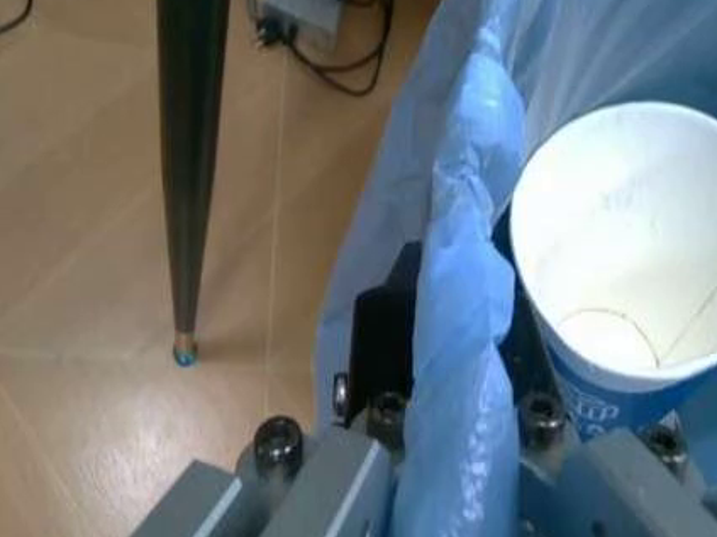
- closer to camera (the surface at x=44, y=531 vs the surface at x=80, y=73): surface at x=44, y=531
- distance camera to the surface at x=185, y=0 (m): 0.34
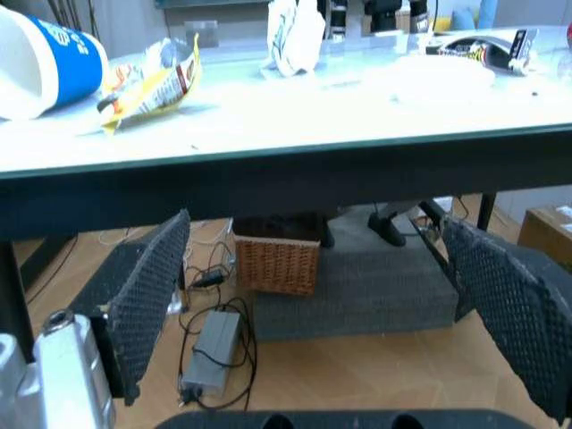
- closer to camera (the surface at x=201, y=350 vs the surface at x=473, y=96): surface at x=473, y=96
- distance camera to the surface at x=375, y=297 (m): 1.08
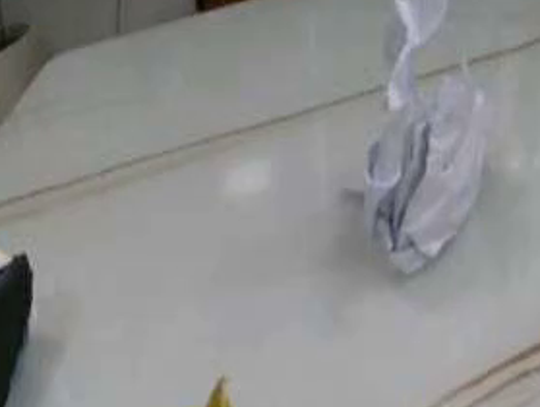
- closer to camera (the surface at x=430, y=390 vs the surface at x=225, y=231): surface at x=430, y=390
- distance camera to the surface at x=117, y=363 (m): 0.39
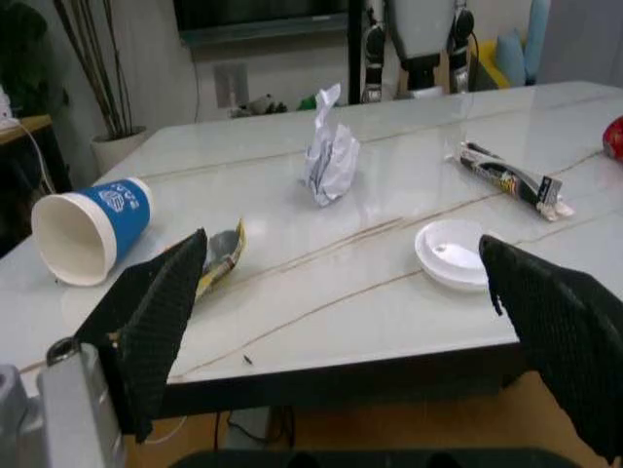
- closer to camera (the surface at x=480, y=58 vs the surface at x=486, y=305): surface at x=486, y=305
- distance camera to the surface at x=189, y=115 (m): 2.48
